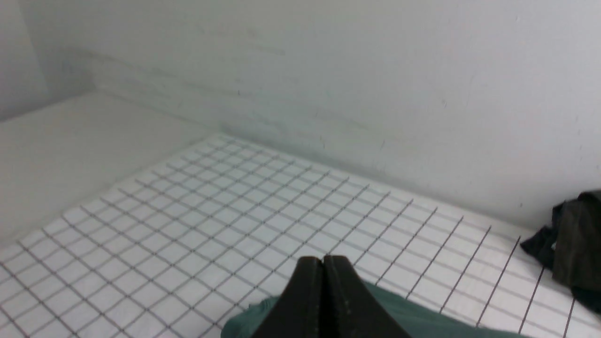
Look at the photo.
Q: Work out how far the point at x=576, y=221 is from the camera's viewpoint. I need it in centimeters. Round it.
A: I'd say 56 cm.
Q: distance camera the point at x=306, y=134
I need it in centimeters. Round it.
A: Looks like 85 cm.
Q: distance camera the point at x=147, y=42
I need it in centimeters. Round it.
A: Approximately 95 cm.
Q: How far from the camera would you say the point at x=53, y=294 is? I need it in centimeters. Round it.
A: Around 57 cm.
